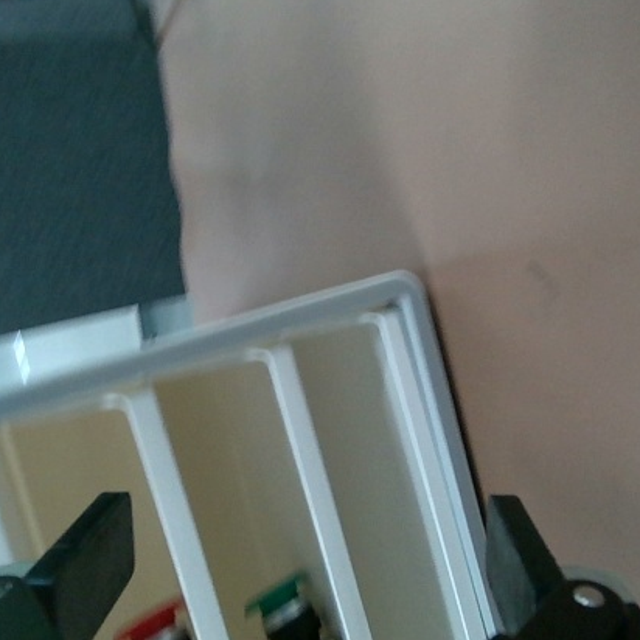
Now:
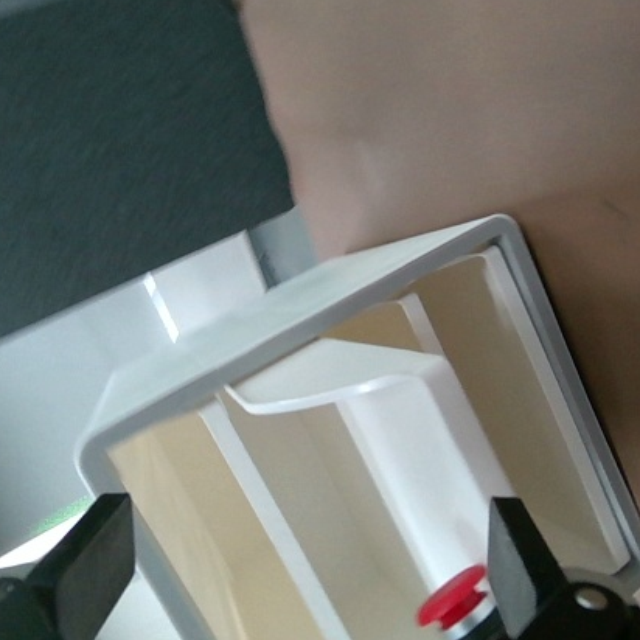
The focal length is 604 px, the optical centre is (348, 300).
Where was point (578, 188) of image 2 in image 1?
[500, 249]
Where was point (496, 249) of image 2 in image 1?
[394, 312]
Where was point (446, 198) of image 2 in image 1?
[346, 258]
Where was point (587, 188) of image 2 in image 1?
[511, 249]
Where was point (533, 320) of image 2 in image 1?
[427, 410]
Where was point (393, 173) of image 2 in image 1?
[292, 228]
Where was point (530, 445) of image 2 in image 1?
[404, 569]
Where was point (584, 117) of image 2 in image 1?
[517, 161]
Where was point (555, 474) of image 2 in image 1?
[430, 611]
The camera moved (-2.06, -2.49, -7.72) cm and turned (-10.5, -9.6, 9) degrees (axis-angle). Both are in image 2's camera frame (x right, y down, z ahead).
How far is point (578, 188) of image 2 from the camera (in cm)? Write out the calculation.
In image 1: (500, 249)
Lens distortion: small
Without the rotation = (500, 249) rotated by (10.5, 9.6, -9) degrees = (601, 94)
Shift in y = 94 − 188 = -94 px
Pixels from centre = 94 − 300 = -206 px
Depth = (focal length × move down − pixels from centre × move ahead) / shift = (604 × (-2.49) − (-206) × (-7.72)) / (-94) = (-1503.96 − 1590.32) / (-94) = -3094.28 / (-94) = 32.9 cm
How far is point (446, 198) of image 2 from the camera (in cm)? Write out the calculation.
In image 1: (346, 258)
Lens distortion: small
Without the rotation = (346, 258) rotated by (10.5, 9.6, -9) degrees = (434, 136)
Shift in y = 136 − 198 = -62 px
Pixels from centre = 136 − 300 = -164 px
Depth = (focal length × move down − pixels from centre × move ahead) / shift = (604 × (-2.49) − (-164) × (-7.72)) / (-62) = (-1503.96 − 1266.08) / (-62) = -2770.04 / (-62) = 44.7 cm
